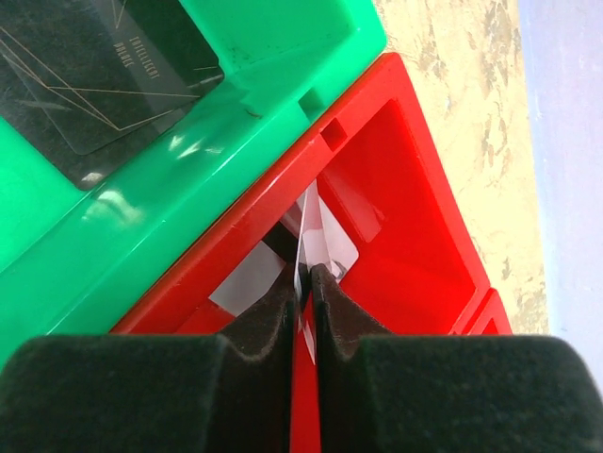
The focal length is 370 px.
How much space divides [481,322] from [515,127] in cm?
22.8

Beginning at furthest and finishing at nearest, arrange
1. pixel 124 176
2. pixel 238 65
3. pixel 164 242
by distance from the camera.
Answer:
1. pixel 238 65
2. pixel 124 176
3. pixel 164 242

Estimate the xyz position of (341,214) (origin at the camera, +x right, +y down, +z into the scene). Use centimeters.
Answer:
(1.7, -0.9, 19.2)

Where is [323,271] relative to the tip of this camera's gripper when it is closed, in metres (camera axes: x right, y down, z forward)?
(0.007, -0.002, -0.018)

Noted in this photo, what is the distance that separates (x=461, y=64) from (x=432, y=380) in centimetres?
27.3

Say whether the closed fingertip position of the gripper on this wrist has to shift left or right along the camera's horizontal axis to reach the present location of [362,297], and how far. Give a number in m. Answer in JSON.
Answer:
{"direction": "right", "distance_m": 0.029}

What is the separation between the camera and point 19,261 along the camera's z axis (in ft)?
0.396

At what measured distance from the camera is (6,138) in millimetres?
117

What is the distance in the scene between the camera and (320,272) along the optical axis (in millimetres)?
130

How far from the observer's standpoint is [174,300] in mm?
81

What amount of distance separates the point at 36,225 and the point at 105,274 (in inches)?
2.93

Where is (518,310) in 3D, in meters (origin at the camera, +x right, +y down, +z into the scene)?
(0.221, 0.083, 0.383)

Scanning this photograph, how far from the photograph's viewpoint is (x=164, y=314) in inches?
3.17

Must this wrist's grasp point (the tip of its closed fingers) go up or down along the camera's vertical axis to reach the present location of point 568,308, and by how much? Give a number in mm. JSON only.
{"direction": "down", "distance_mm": 73}

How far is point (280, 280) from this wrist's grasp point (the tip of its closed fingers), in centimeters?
3.1

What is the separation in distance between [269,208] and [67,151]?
84mm

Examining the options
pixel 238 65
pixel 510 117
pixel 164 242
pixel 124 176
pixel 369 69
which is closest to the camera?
pixel 164 242

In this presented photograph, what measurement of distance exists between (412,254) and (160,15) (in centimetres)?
14.2

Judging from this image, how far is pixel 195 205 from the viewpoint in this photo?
82 mm

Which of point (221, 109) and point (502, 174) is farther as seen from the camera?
point (502, 174)

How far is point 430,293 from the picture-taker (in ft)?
0.544

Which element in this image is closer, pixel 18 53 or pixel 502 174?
pixel 18 53

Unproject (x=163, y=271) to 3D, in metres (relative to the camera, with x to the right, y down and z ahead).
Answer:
(-0.032, 0.009, 0.081)

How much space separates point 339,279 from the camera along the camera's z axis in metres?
0.204

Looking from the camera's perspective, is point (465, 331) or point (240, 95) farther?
point (465, 331)

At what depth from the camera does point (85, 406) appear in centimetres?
3.1
